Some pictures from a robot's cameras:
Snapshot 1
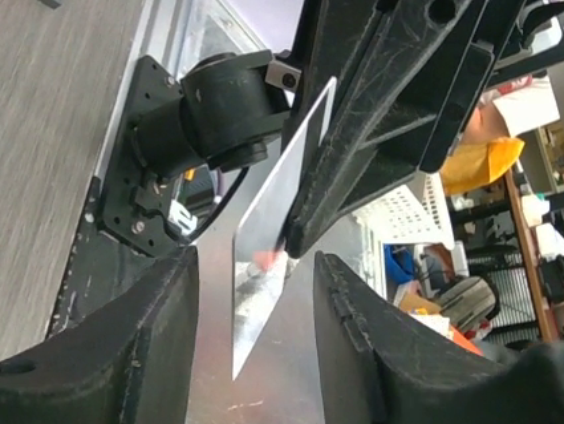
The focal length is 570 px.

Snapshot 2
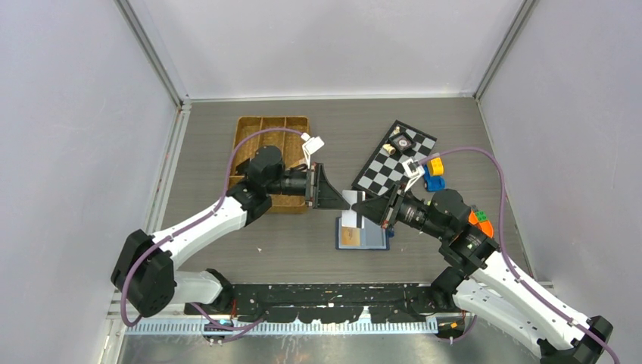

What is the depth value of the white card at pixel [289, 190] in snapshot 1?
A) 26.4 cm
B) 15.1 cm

B)

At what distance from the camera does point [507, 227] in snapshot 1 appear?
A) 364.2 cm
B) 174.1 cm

A)

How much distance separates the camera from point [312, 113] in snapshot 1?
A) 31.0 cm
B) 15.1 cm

B)

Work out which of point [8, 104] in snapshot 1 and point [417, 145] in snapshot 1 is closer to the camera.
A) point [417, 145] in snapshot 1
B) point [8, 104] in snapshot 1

A)

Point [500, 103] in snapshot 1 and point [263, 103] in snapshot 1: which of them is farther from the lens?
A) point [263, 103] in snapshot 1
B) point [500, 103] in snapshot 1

B)

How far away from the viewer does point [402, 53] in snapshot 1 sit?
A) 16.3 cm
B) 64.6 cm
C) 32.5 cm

A)

